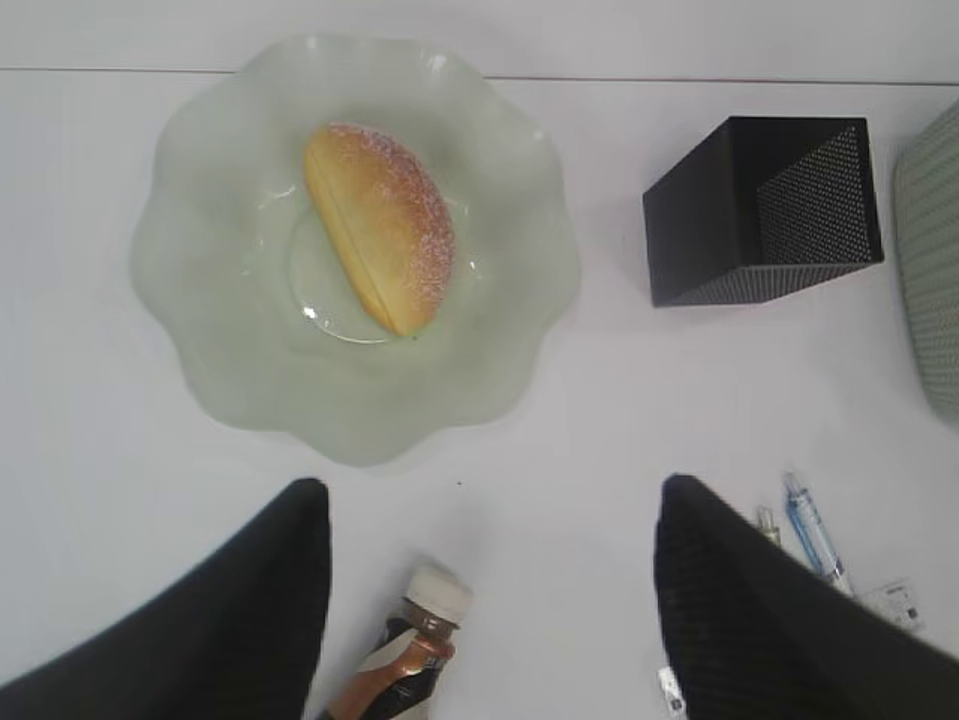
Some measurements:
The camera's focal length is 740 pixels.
In the camera view, is neither 'the gripper is right of the bread at column 381, row 206' nor 'the bread at column 381, row 206 is left of the gripper' false?
yes
Which side of the bread at column 381, row 206 is its near side to the gripper, left or right, as the camera sees it?
right
